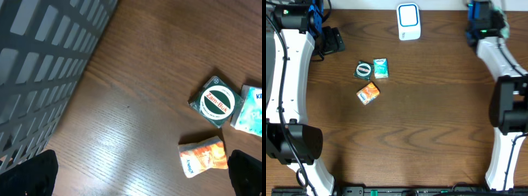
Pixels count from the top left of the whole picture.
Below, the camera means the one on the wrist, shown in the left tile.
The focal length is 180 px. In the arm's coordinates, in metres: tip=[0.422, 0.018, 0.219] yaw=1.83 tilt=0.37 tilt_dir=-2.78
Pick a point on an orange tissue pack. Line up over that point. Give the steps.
Orange tissue pack: at (202, 155)
Where the gripper would land: (145, 105)
Error right in the picture ≈ 0.095 m
Error up in the picture ≈ -0.077 m
Picture right, in the arm's axes = (cos(yaw), sin(yaw)) = (cos(1.83), sin(1.83)) = (-0.256, 0.967)
Picture up, in the arm's axes = (-sin(yaw), cos(yaw)) = (-0.967, -0.256)
Move = error right × picture right + error up × picture up = 0.095 × (-0.256, 0.967) + (-0.077) × (-0.967, -0.256) = (0.050, 0.112) m
Target = tip + move = (0.422, 0.018) + (0.050, 0.112) = (0.472, 0.130) m
Length of the move = √(0.050² + 0.112²) = 0.123 m
Lined up already (within 0.02 m)? 0.123 ≥ 0.02, so no
